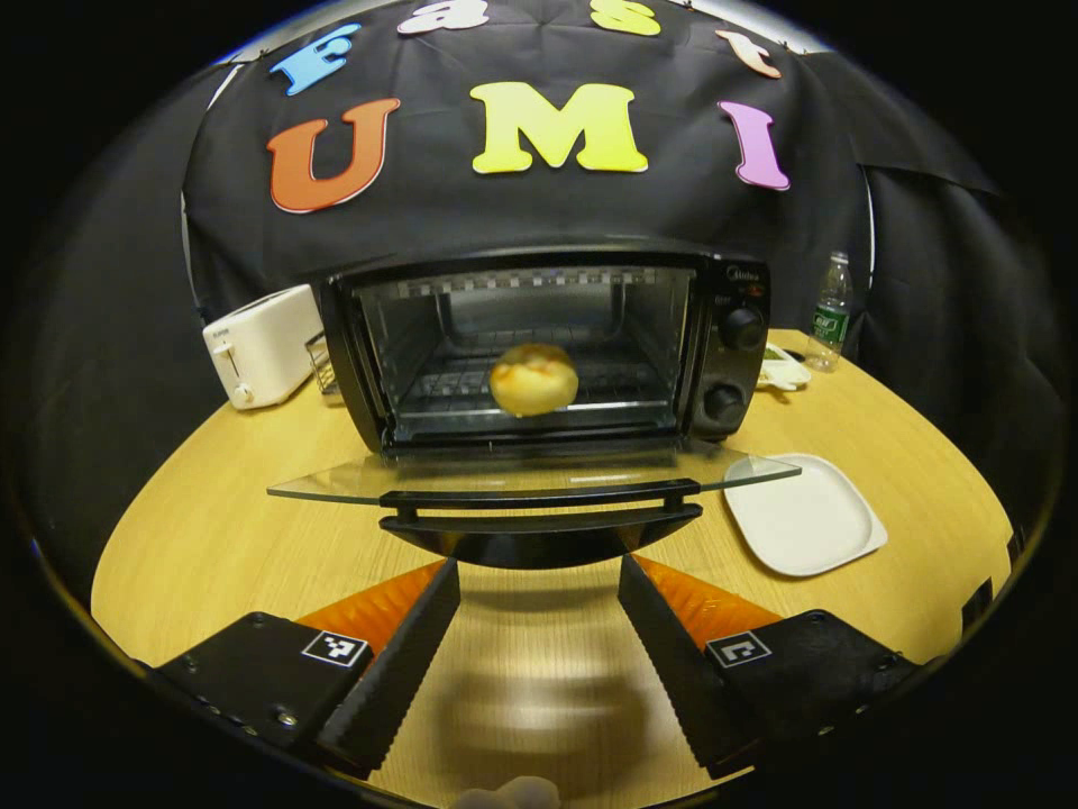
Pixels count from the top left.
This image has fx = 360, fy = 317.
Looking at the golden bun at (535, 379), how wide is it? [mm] 62mm
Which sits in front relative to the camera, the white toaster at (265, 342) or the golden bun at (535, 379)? the golden bun
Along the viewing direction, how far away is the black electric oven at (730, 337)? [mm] 218mm
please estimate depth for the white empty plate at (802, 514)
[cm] 21.8cm
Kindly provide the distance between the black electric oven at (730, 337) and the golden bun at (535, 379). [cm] 14.1cm
